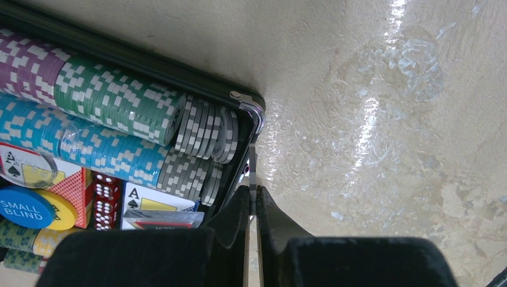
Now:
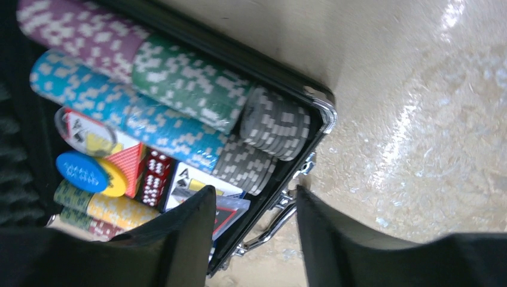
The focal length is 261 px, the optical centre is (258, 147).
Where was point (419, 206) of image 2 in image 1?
[366, 194]
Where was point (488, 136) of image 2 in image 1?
[407, 120]
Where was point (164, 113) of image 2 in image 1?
[99, 134]
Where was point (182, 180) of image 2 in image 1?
[133, 201]
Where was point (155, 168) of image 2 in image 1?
[102, 192]
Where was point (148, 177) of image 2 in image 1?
[97, 203]
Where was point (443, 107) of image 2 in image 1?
[364, 98]
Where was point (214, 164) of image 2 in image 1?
[157, 178]
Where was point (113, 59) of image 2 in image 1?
[34, 83]
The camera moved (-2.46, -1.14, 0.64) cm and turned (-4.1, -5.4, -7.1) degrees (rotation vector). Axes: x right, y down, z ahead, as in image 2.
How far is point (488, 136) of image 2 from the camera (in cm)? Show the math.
Match in image 1: (407, 120)
Lens distortion: small
Without the rotation = (407, 120) rotated by (4.1, 5.4, 7.1) degrees = (447, 120)
Shift in x = 447 - 488 = -41 px
Pixels from centre = 447 - 258 = 189 px
Depth = (focal length * move right - pixels from centre * move ahead) / shift = (261 * (-2.46) - 189 * 0.64) / (-41) = (-642.06 - 120.96) / (-41) = -763.02 / (-41) = 18.6 cm
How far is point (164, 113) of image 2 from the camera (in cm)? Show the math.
Match in image 1: (99, 134)
Lens distortion: small
Without the rotation = (99, 134) rotated by (4.1, 5.4, 7.1) degrees = (134, 99)
Shift in x = 134 - 164 = -30 px
Pixels from centre = 134 - 258 = -124 px
Depth = (focal length * move right - pixels from centre * move ahead) / shift = (261 * (-2.46) - (-124) * 0.64) / (-30) = (-642.06 - (-79.36)) / (-30) = -562.7 / (-30) = 18.8 cm
